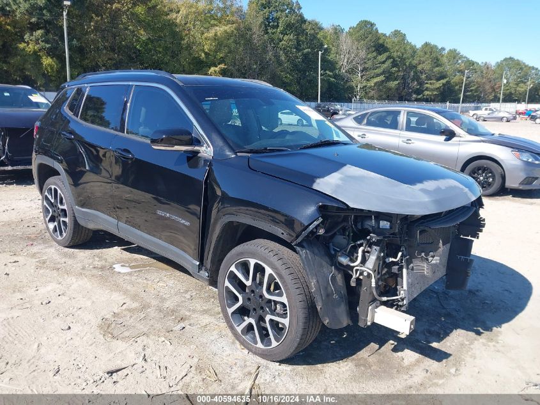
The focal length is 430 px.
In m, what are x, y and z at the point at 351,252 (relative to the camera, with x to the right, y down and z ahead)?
(0.53, 0.32, 2.79)

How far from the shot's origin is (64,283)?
429 cm

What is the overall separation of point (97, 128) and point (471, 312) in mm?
3999

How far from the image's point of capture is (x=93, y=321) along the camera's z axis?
3.58 meters

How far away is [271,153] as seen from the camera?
329 centimetres

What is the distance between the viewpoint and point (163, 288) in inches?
165

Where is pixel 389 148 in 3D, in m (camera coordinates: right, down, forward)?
(2.54, -1.16, 9.12)

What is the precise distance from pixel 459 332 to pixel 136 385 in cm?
256

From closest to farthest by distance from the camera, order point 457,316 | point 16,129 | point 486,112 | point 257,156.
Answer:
point 257,156, point 457,316, point 16,129, point 486,112

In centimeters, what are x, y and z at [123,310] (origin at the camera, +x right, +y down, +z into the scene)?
(-128, 95, 376)

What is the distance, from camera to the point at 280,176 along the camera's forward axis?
9.47 ft

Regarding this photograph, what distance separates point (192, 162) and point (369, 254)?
1.53 metres

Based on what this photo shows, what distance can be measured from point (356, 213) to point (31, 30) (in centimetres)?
4404

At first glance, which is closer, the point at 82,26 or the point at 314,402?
the point at 314,402

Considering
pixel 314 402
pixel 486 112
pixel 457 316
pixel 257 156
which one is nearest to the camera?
pixel 314 402

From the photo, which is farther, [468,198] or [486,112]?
[486,112]

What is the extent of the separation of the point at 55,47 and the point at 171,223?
41.4 metres

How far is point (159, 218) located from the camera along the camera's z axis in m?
3.67

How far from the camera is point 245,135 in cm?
350

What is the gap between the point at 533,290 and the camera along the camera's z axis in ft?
14.2

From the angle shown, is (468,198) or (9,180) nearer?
(468,198)

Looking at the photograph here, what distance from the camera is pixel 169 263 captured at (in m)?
4.84

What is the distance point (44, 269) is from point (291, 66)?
74837 millimetres
